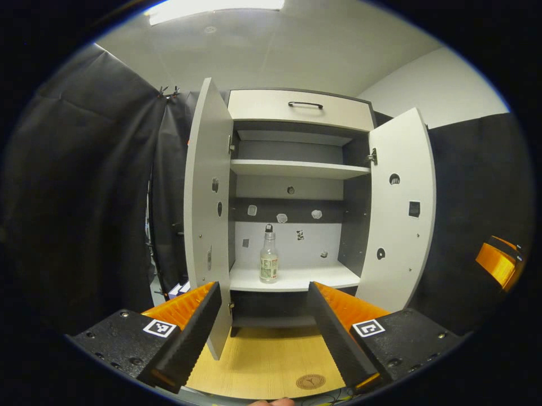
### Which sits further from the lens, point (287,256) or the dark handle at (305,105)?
point (287,256)

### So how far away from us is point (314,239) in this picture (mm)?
approx. 774 mm

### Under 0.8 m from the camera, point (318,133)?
yes

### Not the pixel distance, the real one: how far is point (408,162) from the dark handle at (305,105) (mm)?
approx. 367 mm

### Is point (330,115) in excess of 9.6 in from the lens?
yes

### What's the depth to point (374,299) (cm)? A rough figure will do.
approx. 41 cm

